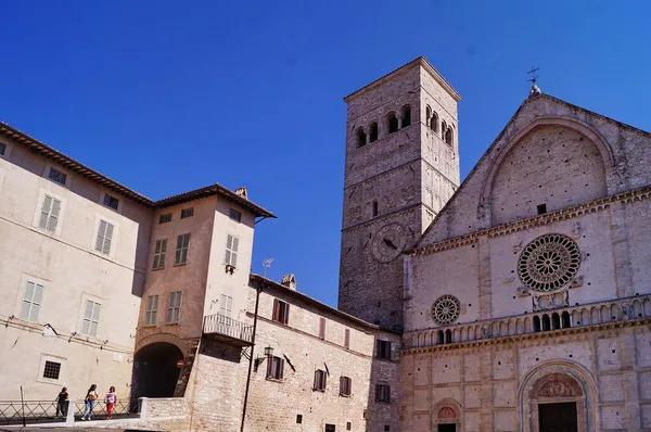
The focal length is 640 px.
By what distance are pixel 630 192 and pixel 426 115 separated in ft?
56.3

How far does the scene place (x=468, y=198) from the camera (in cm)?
3416

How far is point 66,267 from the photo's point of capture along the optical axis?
23.4m

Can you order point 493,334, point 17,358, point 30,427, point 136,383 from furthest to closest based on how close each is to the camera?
point 493,334, point 136,383, point 17,358, point 30,427

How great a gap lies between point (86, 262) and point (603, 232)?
21.8 metres

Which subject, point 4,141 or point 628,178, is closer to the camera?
point 4,141

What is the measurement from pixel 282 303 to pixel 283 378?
316 cm

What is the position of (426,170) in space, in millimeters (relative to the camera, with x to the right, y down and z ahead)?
(6351, -2819, 39906)

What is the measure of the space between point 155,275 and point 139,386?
14.8 ft

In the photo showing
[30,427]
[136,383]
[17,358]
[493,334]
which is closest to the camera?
[30,427]

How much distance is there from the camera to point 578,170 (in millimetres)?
30297

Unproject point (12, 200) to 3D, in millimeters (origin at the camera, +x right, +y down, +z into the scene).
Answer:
(-10703, -538, 21797)

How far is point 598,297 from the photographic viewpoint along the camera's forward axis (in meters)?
27.4

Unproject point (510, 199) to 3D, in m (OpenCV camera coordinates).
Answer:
(9.43, -0.86, 32.50)

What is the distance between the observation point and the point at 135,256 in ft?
86.8

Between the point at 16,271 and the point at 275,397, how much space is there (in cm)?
1110

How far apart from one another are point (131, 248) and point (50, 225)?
3974mm

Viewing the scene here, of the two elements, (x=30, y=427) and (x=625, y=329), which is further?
(x=625, y=329)

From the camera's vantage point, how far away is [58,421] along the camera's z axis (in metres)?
19.4

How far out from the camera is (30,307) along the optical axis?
21859 millimetres

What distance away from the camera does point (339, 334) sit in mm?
30766

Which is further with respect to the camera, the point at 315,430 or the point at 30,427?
the point at 315,430

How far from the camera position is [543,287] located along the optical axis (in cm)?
2938
